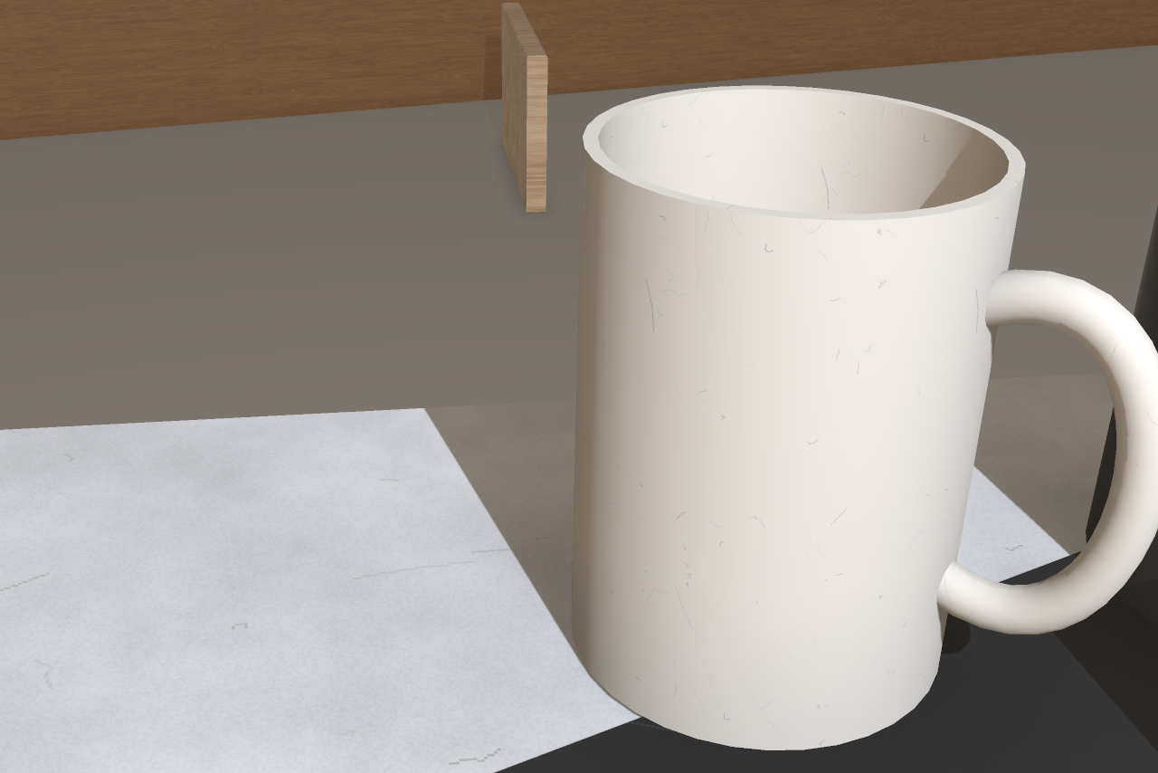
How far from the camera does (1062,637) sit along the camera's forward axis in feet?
1.04

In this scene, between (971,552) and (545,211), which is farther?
(545,211)

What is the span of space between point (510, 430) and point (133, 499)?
0.10 m

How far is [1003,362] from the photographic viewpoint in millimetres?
2365

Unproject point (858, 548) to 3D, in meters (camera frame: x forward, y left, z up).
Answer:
(0.263, -0.052, -0.031)

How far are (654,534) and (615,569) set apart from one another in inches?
0.65

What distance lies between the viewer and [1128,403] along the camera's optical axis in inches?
9.75

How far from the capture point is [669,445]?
0.26 m

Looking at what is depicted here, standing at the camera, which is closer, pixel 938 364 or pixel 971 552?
pixel 938 364

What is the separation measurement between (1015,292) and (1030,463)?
152 mm

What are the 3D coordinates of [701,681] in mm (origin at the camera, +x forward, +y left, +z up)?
(279, -24, -59)

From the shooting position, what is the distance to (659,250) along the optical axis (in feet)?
0.80

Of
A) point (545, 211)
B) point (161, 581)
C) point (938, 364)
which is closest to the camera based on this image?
point (938, 364)

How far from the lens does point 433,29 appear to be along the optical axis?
141.13 inches

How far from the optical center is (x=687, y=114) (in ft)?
0.98

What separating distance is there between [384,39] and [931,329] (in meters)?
3.46

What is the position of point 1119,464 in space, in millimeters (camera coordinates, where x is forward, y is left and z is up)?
(255, -98, -14)

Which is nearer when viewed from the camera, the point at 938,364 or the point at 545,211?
the point at 938,364

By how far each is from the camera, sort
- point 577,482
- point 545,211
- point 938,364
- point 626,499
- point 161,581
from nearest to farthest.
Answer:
point 938,364 < point 626,499 < point 577,482 < point 161,581 < point 545,211

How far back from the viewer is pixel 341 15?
3485 mm

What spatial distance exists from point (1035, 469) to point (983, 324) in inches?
5.74

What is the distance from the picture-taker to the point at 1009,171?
256 millimetres

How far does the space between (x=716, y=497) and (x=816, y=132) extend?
0.09 meters
